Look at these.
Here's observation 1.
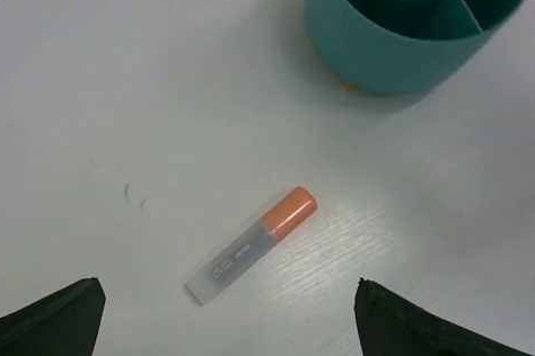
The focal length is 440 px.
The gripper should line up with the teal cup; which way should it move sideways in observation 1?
right

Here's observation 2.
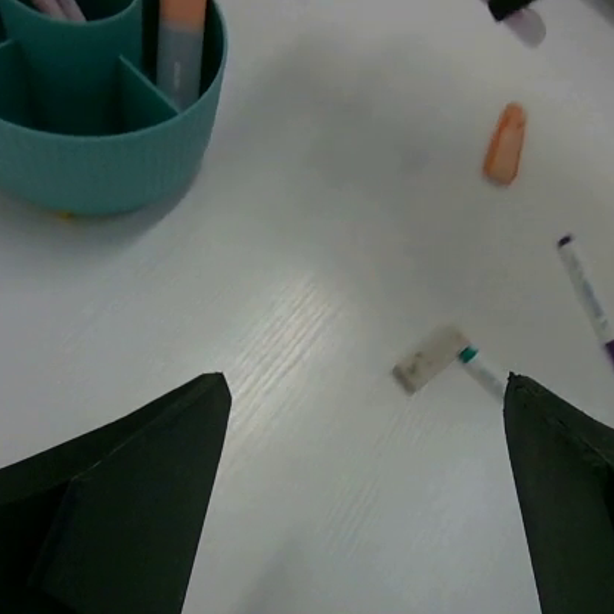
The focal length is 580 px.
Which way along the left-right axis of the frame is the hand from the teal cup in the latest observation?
right

